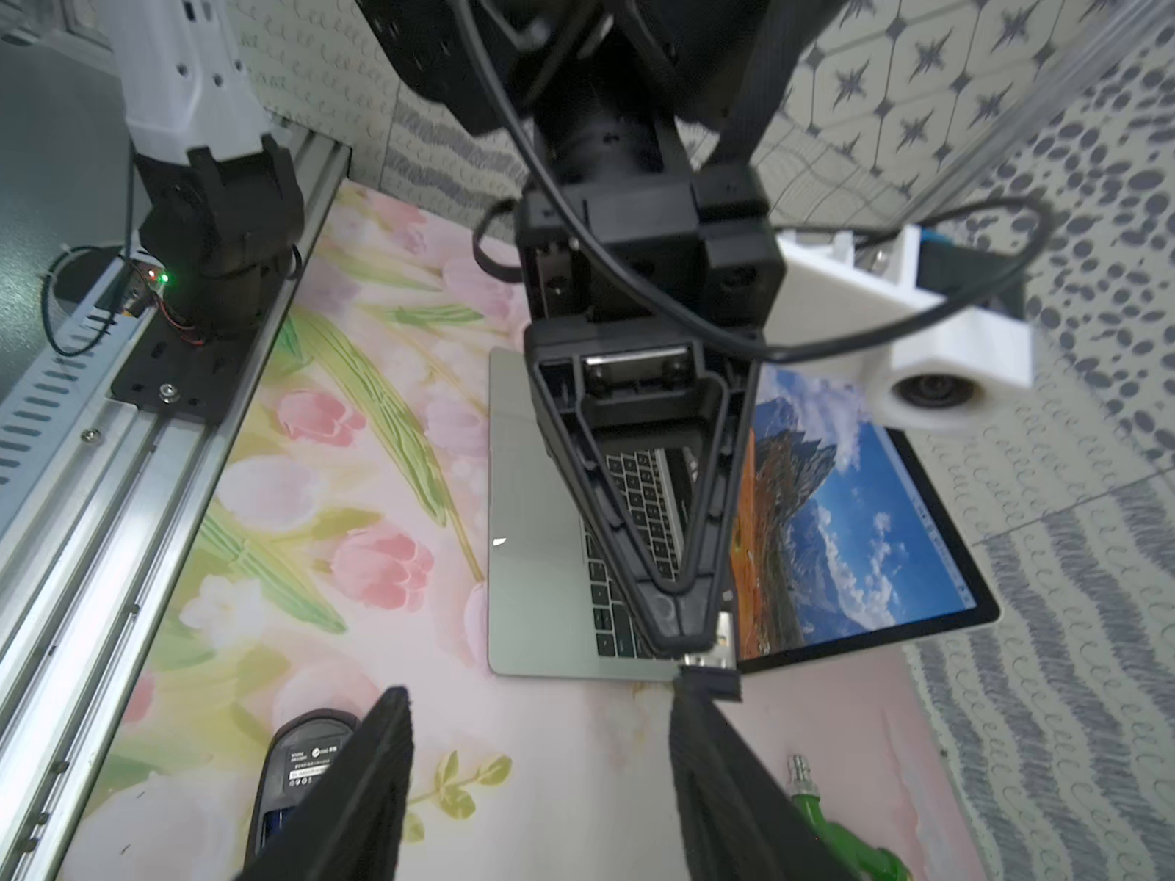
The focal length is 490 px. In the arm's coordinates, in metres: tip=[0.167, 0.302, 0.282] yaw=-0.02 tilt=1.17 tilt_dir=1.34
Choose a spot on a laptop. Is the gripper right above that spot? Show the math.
Laptop: pixel (835, 493)
Spot straight below the gripper: (329, 793)
Error right in the image ~ 0.336 m
Error up in the image ~ 0.200 m
Image right, in the arm's axes = (cos(yaw), sin(yaw)) = (cos(-0.02), sin(-0.02)) = (1.000, -0.020)
Image up, in the arm's axes = (-sin(yaw), cos(yaw)) = (0.020, 1.000)
Move = error right * image right + error up * image up = 0.336 * (1.000, -0.020) + 0.200 * (0.020, 1.000) = (0.340, 0.193) m
New position = tip + move = (0.167, 0.302) + (0.340, 0.193) = (0.507, 0.495) m
Length of the move = sqrt(0.340**2 + 0.193**2) = 0.391 m
Lined up (within 0.02 m)? 0.391 >= 0.02, so no
